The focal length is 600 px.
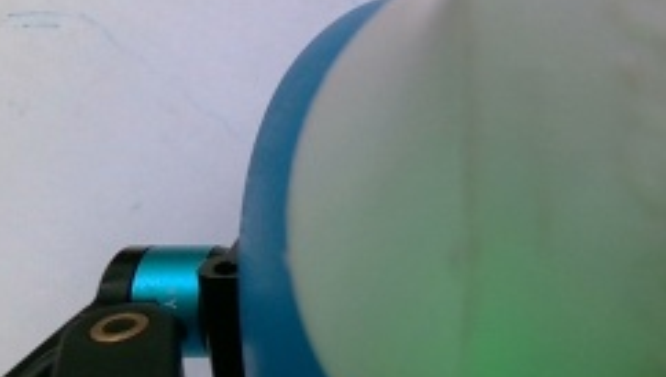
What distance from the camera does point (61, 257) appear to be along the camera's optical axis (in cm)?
23.1

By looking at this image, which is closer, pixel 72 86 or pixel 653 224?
pixel 653 224

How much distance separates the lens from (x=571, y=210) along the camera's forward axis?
0.212ft

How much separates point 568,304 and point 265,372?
0.040 metres

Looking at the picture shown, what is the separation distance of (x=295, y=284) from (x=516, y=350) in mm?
30

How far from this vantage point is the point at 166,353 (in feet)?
0.249

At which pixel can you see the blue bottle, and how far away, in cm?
(604, 221), 6.4 cm

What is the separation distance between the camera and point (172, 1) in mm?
256

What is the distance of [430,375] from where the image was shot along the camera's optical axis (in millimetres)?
67

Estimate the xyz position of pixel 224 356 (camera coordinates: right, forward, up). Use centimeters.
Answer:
(-1.6, 9.4, -2.6)

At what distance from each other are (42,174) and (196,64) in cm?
7.0

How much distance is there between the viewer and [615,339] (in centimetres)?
6.1

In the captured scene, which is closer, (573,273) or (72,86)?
(573,273)

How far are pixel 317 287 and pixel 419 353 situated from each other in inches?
0.66

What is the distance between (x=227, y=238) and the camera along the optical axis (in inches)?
8.91

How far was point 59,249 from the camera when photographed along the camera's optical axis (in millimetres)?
232

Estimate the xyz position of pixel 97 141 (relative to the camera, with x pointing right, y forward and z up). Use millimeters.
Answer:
(-88, 242, 17)

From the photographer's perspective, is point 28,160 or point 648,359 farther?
point 28,160
